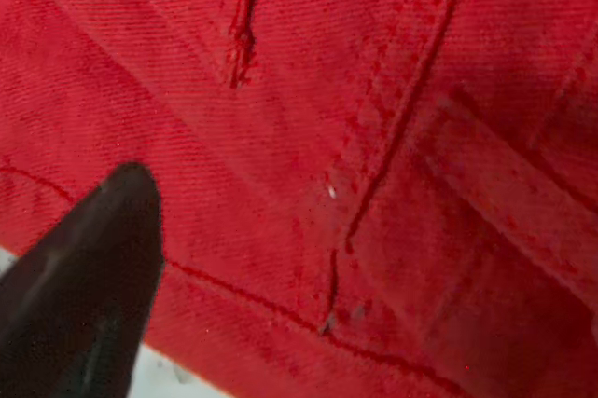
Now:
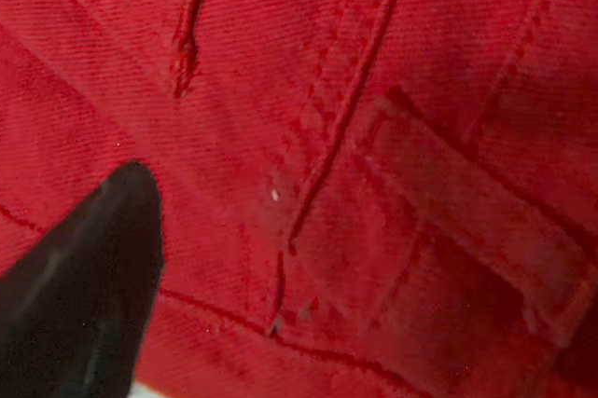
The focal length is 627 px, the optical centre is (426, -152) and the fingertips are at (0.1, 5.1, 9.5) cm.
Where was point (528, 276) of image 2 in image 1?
out of view
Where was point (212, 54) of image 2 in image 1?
[268, 45]
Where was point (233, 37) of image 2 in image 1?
[290, 29]
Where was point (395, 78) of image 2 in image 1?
[457, 78]
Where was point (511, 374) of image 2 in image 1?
[578, 392]
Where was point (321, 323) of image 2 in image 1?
[375, 325]
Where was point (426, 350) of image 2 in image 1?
[486, 360]
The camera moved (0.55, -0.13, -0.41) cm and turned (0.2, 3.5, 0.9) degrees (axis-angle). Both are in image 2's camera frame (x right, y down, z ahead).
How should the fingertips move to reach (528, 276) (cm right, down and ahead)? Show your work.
Same point in image 1: out of view, so can't triangulate
Depth ~ 11.1 cm
Right of the camera ~ 1.8 cm
Down from the camera ~ 7.1 cm
From the fingertips = (right, down, depth) - fingertips = (1.8, 7.1, 11.1) - (0.1, 5.1, 9.5) = (1.7, 2.0, 1.6) cm
Would closing now pinch that exact spot? no
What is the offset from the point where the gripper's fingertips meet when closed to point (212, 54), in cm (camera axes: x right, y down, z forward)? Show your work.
Same point in image 1: (268, 45)
Lens distortion: small
Corrected for the turn = (268, 45) rotated by (-0.2, -3.5, -0.9) degrees = (230, 54)
Shift in x = 230 - 212 = 18 px
Pixels from centre = 230 - 426 = -196 px
Depth = (focal length * move right - pixels from centre * move ahead) / shift = (627 * 0.55 - (-196) * (-0.41)) / 18 = (344.85 - 80.36) / 18 = 264.49 / 18 = 14.7 cm
Right of the camera ~ -5.0 cm
Down from the camera ~ 4.5 cm
From the fingertips = (right, down, depth) - fingertips = (-5.0, 4.5, 14.7) - (0.1, 5.1, 9.5) = (-5.1, -0.6, 5.2) cm
Would closing now pinch that exact spot? no
